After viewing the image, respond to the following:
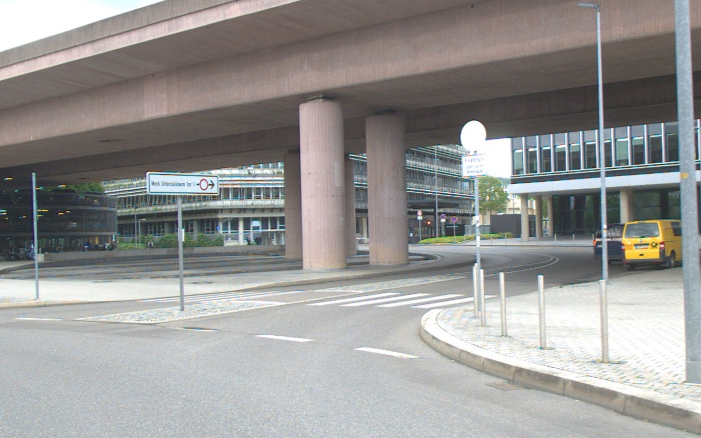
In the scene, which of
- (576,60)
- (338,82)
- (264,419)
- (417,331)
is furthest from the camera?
(338,82)

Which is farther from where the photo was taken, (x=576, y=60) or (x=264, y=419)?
(x=576, y=60)

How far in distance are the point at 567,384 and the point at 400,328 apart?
24.0ft

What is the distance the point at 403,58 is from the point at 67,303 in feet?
54.3

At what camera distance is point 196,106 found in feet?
142

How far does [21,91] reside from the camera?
50160 millimetres

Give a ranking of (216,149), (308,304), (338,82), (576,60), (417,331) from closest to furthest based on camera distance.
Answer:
1. (417,331)
2. (308,304)
3. (576,60)
4. (338,82)
5. (216,149)

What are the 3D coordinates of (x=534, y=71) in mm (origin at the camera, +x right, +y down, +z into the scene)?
(7419, -5669, 33427)

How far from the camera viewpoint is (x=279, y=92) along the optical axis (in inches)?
1546

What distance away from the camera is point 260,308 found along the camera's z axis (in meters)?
21.3

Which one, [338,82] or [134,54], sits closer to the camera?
[338,82]

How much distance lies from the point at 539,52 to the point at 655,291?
12.0 metres

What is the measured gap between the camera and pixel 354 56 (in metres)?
36.3

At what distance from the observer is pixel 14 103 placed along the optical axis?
5430cm

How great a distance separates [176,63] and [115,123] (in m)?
7.11

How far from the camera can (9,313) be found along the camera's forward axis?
23859 millimetres

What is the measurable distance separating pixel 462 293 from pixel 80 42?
27.1 meters

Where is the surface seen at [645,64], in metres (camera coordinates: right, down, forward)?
(11.55, -5.76, 32.24)

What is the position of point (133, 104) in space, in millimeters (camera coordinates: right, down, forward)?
(-11960, -6005, 46760)

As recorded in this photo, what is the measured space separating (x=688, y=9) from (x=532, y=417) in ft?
13.3

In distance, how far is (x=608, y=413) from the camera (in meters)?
7.47

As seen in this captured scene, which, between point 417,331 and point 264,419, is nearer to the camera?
point 264,419

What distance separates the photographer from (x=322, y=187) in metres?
37.8
